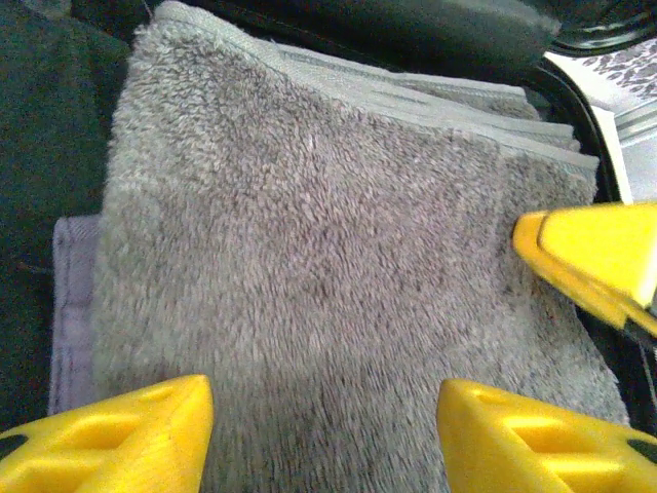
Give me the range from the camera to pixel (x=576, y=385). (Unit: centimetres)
About 16.4 centimetres
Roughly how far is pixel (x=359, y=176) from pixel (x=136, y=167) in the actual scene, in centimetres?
About 7.2 centimetres
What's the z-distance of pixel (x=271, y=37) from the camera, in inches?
About 8.1 inches
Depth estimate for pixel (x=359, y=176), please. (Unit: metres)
About 0.141 metres
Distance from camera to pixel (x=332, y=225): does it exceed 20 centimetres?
No
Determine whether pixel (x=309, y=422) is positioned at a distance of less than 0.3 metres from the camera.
Yes
